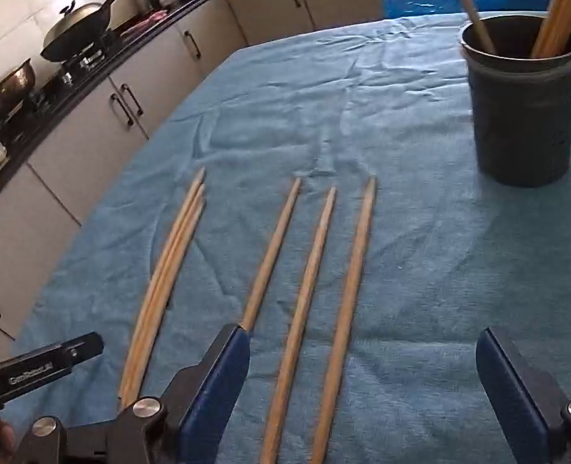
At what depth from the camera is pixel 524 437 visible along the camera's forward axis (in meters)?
0.065

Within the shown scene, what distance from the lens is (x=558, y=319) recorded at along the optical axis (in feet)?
0.527

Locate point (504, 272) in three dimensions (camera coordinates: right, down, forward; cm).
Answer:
(12.4, 2.4, 19.4)

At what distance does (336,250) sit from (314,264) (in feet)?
0.060

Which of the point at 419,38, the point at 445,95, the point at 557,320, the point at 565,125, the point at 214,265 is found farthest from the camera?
the point at 419,38

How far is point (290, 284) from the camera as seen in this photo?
0.254 m

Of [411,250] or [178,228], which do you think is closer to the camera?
[411,250]

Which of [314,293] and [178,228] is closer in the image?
[314,293]

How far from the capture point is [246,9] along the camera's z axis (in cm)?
152.3

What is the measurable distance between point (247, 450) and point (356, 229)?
0.161 meters

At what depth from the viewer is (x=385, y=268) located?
232mm

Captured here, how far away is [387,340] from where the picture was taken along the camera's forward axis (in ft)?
0.654

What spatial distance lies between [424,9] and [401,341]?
70.3cm

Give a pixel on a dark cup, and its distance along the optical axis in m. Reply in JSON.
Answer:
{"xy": [524, 103], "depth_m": 0.178}

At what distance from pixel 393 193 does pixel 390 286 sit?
0.081m

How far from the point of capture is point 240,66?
0.592 m

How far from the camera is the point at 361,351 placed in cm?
20.1

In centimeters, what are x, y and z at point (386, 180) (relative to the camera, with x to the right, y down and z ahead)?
(7.6, -4.0, 28.3)
